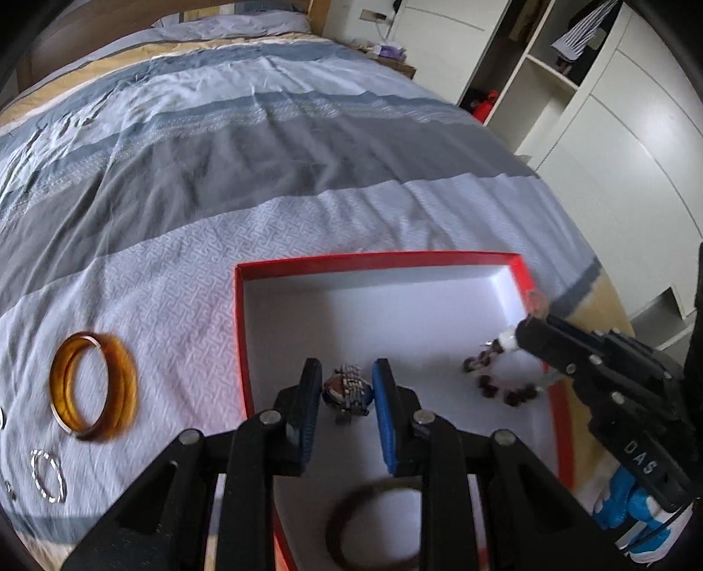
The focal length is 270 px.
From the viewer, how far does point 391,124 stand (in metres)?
0.326

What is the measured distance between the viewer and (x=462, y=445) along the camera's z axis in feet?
0.209

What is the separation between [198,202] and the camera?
0.610 feet

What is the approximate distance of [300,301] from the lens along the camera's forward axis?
6.42 inches

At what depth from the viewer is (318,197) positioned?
0.211 m

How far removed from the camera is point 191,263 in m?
0.162

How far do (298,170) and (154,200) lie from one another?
136 mm

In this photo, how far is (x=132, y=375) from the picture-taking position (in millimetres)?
120

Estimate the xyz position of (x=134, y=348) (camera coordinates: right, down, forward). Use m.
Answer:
(-0.133, 0.033, 0.127)

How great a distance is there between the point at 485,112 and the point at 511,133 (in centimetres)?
24.5

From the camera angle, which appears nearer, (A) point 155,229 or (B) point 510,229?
(A) point 155,229

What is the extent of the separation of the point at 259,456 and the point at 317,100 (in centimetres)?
43.3

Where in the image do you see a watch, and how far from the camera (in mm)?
[349,391], 119 mm

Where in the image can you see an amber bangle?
[92, 395]

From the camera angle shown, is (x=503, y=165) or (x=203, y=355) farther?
(x=503, y=165)

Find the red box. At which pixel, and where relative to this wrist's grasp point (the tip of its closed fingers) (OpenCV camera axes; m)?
(240, 334), offset (-0.050, -0.017, -0.013)

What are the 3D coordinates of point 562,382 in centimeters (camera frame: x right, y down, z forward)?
(16.0, 6.5, 14.6)

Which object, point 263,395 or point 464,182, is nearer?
point 263,395

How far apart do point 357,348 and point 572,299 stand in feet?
0.866

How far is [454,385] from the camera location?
16.6 centimetres
